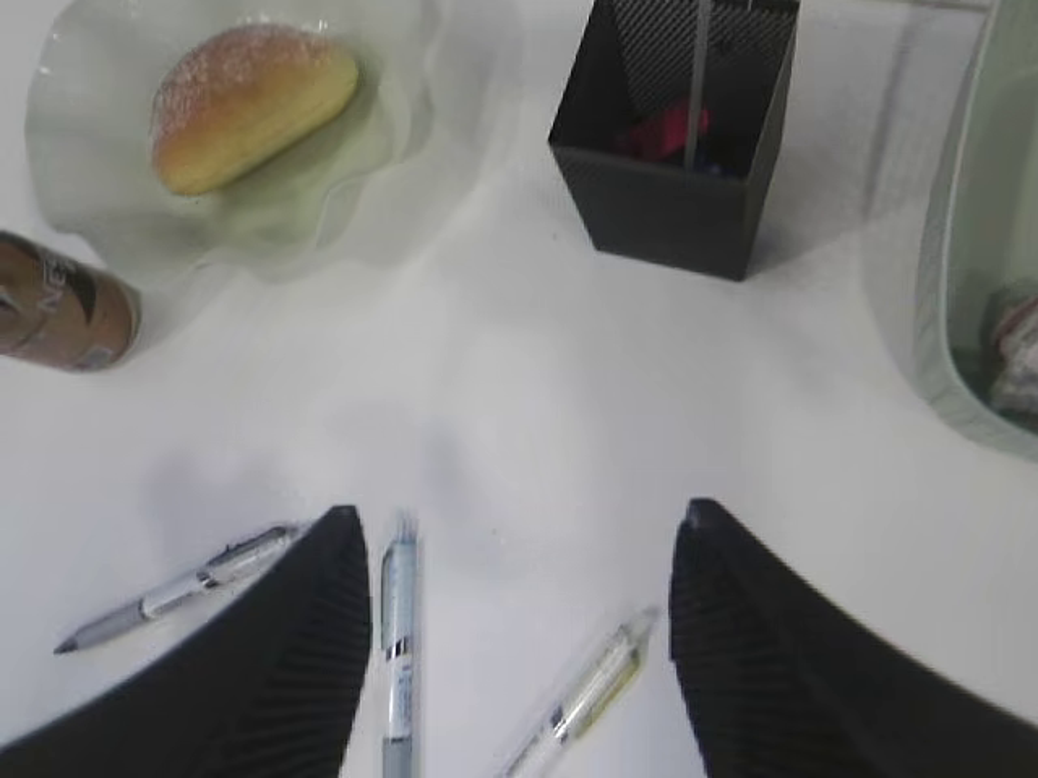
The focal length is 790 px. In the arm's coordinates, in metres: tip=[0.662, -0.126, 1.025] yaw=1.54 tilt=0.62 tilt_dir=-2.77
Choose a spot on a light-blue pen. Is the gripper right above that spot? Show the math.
Light-blue pen: pixel (401, 555)
Going straight down, the gripper lands at: (652, 484)
Offset right in the image ≈ -0.113 m
Offset up in the image ≈ -0.030 m
Image right, in the arm's axes = (cos(yaw), sin(yaw)) = (cos(1.54), sin(1.54)) = (0.031, 1.000)
Image up, in the arm's axes = (-sin(yaw), cos(yaw)) = (-1.000, 0.031)
Move = offset right · image right + offset up · image up = -0.113 · (0.031, 1.000) + (-0.030) · (-1.000, 0.031) = (0.026, -0.114) m
Target = tip + move = (0.662, -0.126) + (0.026, -0.114) = (0.688, -0.240) m
Length of the move = √(0.026² + (-0.114)²) = 0.117 m
Lined up (within 0.02 m)? 0.117 ≥ 0.02, so no
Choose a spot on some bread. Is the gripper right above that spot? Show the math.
Bread: pixel (261, 85)
Going straight down, the gripper lands at: (652, 484)
Offset right in the image ≈ -0.177 m
Offset up in the image ≈ 0.193 m
Image right, in the arm's axes = (cos(yaw), sin(yaw)) = (cos(1.54), sin(1.54)) = (0.031, 1.000)
Image up, in the arm's axes = (-sin(yaw), cos(yaw)) = (-1.000, 0.031)
Move = offset right · image right + offset up · image up = -0.177 · (0.031, 1.000) + 0.193 · (-1.000, 0.031) = (-0.198, -0.171) m
Target = tip + move = (0.662, -0.126) + (-0.198, -0.171) = (0.464, -0.297) m
Length of the move = √((-0.198)² + (-0.171)²) = 0.262 m
Lined up (within 0.02 m)? 0.262 ≥ 0.02, so no
